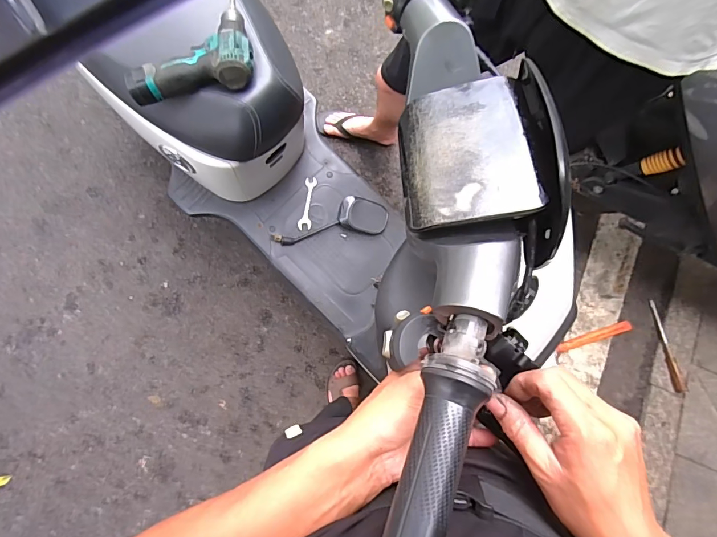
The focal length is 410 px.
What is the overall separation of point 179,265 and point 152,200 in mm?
239

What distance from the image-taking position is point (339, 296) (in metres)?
1.021

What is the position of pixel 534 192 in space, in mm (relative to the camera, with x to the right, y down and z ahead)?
(154, -67, 363)

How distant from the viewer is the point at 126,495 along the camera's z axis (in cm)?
115.6

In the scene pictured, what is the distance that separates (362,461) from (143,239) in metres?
1.225

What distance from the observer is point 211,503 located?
11.89 inches

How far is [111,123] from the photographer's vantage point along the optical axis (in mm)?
1376

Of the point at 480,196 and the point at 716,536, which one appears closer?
the point at 480,196

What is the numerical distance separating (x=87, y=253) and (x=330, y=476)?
1.286 m

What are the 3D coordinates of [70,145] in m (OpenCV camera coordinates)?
(-0.966, -0.414, 1.309)

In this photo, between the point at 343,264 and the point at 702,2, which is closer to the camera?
the point at 702,2

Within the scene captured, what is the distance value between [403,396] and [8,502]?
4.558ft

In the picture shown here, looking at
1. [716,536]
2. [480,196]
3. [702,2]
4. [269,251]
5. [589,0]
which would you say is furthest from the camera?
[716,536]

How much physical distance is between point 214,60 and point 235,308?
32.52 inches

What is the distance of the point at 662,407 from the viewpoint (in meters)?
1.348

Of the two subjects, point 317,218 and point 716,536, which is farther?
point 716,536

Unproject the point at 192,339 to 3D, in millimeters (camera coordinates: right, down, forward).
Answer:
(-520, 222, 1255)

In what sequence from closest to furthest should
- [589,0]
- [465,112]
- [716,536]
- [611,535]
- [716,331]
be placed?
[611,535] < [465,112] < [589,0] < [716,536] < [716,331]

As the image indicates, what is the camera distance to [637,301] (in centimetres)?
139.2

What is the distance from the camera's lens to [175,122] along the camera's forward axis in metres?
0.691

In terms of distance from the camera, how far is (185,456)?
47.19 inches

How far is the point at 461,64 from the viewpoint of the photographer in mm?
423

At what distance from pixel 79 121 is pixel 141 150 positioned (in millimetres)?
249
